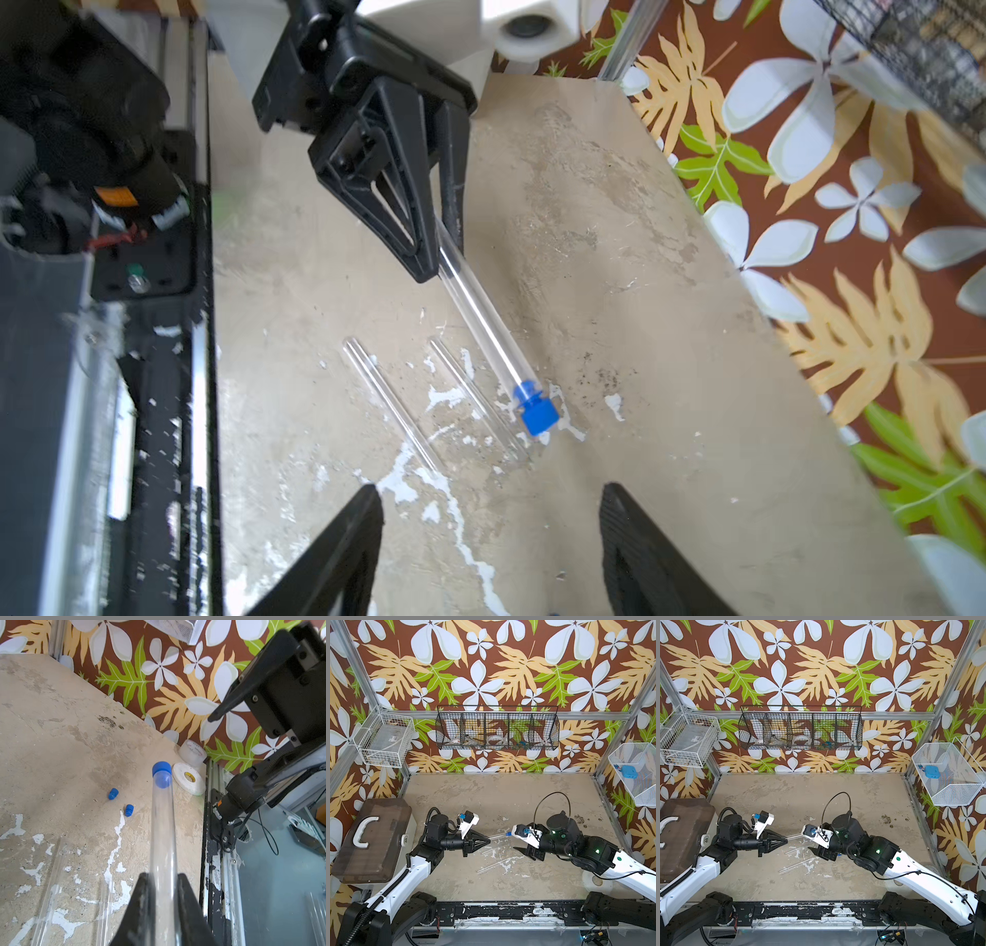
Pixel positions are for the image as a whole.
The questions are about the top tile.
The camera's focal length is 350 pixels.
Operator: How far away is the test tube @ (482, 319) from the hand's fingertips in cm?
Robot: about 7.3 centimetres
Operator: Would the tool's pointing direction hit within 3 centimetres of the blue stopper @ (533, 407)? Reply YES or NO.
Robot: YES
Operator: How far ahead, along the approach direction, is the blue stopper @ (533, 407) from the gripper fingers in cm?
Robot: about 4.8 centimetres
